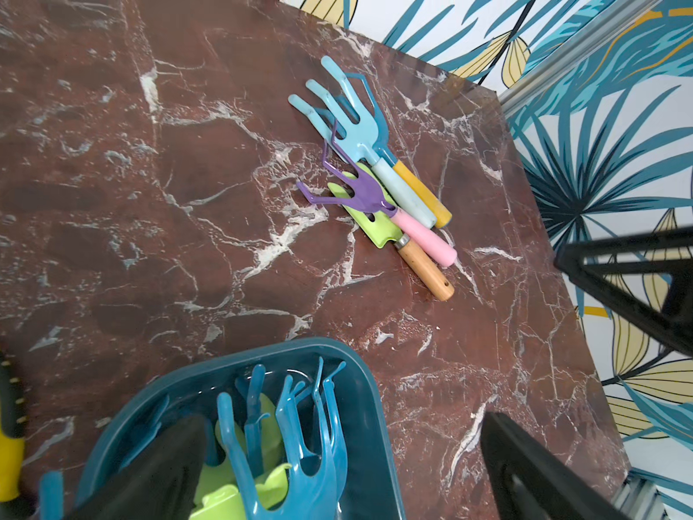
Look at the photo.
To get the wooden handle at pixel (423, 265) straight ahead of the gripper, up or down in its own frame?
Down.

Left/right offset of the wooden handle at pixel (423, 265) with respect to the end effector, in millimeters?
93 mm right.

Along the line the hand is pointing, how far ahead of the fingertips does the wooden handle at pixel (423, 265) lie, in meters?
0.237 m.

